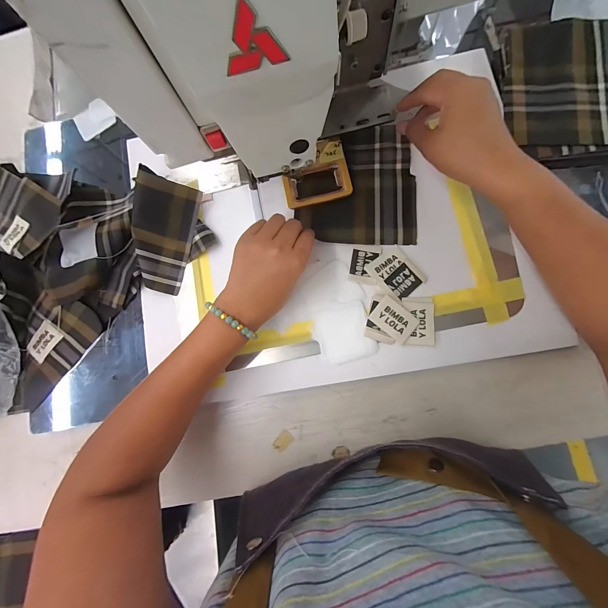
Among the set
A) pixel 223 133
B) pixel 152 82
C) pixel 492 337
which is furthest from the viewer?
pixel 492 337

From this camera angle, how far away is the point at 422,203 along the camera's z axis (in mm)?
336

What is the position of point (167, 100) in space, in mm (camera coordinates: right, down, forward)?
(-92, -138, 184)

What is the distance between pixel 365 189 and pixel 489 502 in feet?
1.078

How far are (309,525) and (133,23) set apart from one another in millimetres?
336

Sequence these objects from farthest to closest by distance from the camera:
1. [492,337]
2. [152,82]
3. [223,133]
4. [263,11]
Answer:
[492,337] > [223,133] > [152,82] > [263,11]

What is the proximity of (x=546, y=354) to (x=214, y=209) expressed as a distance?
1.440ft

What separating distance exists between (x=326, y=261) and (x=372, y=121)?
0.174m

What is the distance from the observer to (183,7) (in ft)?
0.438

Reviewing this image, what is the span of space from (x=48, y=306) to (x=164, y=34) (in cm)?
36.9

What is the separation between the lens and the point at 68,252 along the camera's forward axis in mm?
354

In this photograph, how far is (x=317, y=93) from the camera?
19.6 centimetres

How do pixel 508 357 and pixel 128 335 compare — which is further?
pixel 128 335

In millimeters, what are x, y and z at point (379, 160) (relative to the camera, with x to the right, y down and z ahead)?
(96, -184, 347)

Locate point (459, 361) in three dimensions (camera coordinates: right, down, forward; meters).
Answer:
(0.178, 0.066, 0.310)

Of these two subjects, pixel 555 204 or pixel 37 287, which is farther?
pixel 37 287

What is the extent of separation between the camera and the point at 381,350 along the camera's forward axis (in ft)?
1.029

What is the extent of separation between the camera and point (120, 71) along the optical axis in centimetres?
16.0

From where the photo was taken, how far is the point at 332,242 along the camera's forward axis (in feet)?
1.110

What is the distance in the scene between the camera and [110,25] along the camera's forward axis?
13.8 centimetres

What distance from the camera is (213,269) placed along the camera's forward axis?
1.157 ft

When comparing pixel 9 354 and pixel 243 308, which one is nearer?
pixel 243 308

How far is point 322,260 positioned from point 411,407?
0.677 ft
